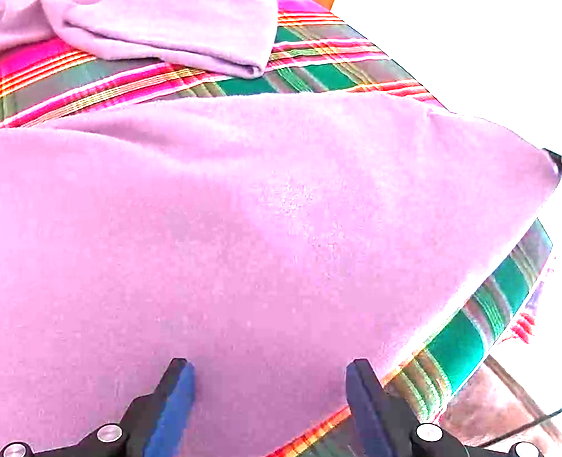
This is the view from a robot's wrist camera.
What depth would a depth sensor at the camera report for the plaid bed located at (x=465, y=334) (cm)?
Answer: 16.0
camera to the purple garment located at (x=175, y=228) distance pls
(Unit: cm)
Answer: 14.4
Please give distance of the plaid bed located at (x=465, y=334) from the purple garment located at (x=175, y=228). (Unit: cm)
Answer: 15.6
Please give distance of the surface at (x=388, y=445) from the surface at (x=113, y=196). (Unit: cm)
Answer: 14.6
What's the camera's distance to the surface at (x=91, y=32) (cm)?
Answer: 21.3
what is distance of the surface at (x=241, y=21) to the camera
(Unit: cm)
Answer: 25.0
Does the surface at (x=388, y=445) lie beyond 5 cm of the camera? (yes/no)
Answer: Yes.
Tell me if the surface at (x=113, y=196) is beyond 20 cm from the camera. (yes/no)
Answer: No.
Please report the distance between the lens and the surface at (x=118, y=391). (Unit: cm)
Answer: 10.3
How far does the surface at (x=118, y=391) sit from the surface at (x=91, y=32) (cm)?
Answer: 26.2
